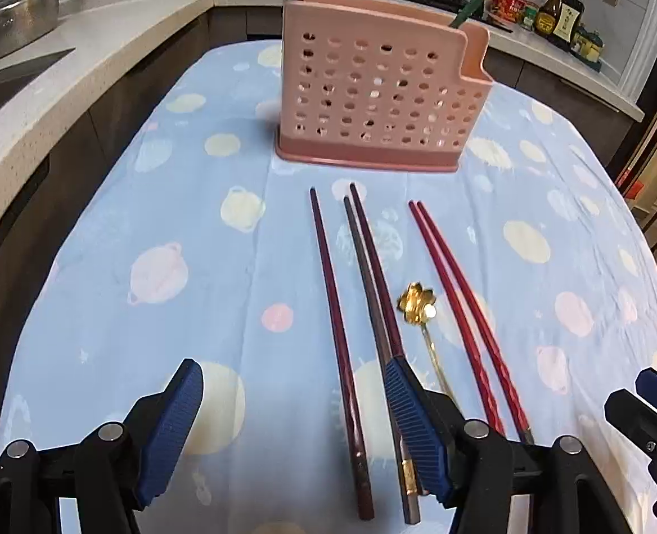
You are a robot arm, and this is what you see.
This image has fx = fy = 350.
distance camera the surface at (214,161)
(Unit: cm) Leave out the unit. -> 28.4
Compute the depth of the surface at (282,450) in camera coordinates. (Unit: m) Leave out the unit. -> 0.166
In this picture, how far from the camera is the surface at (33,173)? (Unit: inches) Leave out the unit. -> 9.2
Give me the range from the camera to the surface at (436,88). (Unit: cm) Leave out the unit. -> 24.5
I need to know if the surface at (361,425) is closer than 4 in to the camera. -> no
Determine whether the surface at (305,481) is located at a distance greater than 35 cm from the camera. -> no
